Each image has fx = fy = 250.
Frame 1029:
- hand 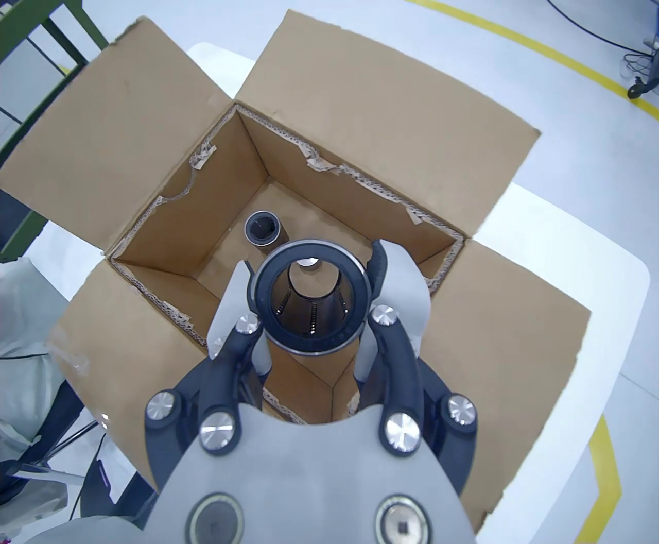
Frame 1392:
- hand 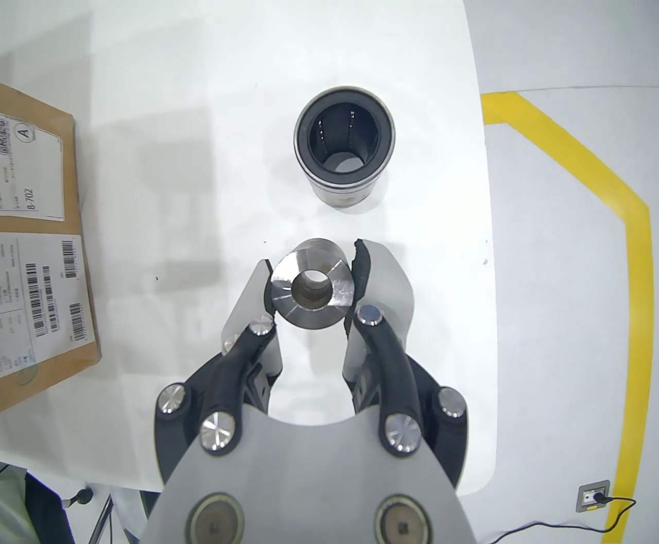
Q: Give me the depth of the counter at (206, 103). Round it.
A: ~20 centimeters.
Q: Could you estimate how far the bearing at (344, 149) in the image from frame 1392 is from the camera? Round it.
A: ~18 centimeters.
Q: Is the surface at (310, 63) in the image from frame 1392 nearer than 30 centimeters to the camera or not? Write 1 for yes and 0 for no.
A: 1
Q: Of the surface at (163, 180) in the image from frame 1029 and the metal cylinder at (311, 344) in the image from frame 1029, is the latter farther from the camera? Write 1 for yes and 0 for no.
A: 0
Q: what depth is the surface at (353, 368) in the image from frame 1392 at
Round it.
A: ~9 centimeters.
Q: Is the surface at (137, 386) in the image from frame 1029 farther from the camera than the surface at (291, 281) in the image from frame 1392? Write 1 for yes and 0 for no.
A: 1
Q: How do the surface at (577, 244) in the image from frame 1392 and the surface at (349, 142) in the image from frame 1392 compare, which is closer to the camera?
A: The surface at (349, 142) in the image from frame 1392.
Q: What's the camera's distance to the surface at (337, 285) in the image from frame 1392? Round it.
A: ~10 centimeters.
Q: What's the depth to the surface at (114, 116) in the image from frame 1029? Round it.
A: ~23 centimeters.
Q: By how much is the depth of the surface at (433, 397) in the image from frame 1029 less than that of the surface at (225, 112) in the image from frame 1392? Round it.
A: 12 centimeters.
